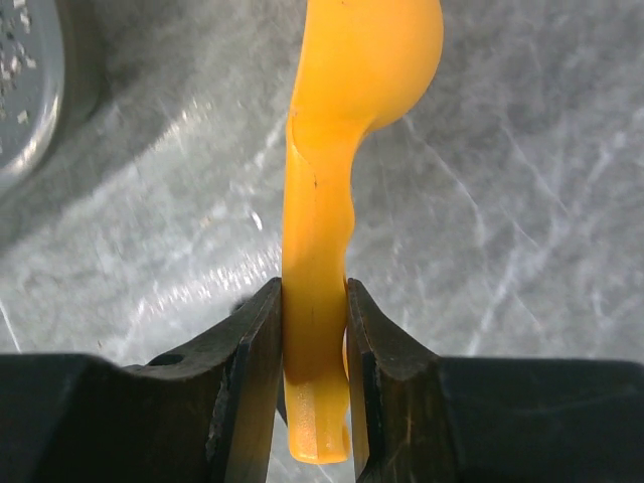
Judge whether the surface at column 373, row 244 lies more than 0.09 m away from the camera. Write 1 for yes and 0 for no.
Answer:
1
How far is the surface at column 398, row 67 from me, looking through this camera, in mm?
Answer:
120 mm, roughly.
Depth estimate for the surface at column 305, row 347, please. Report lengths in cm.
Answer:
Roughly 12.8 cm from the viewpoint.
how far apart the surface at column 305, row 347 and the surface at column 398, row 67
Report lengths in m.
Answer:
It comes to 0.092 m.
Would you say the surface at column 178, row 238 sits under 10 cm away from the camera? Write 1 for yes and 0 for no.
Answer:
0
